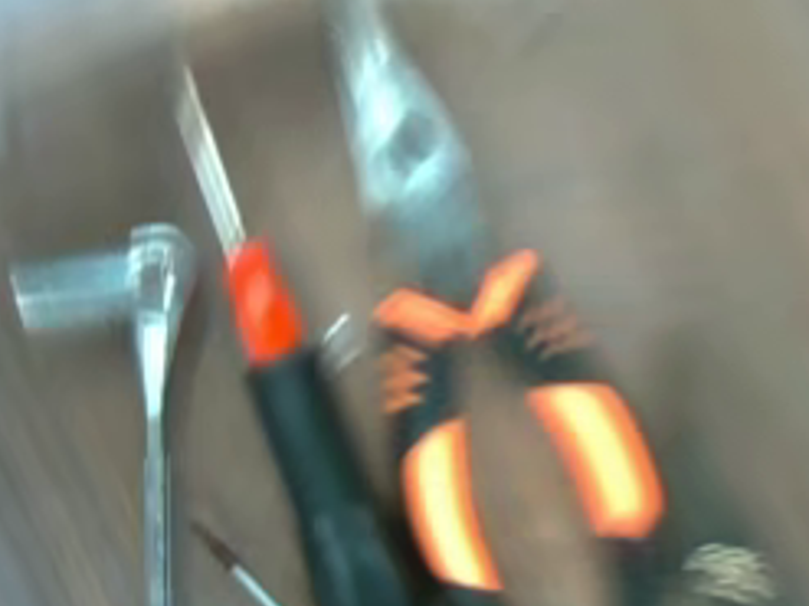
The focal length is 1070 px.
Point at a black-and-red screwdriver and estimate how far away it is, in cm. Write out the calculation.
Location: (348, 548)
Edge pixels: (256, 408), (330, 380)
Apparent span = √((330 - 256)² + (408 - 380)²) = 79 px
Real span ≈ 1.7 cm
Distance from the camera = focal length × real span / apparent span = 1070 × 1.7 / 79 = 23.0 cm
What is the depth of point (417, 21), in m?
0.240
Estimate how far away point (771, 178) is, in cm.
25.5
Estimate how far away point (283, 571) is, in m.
0.233
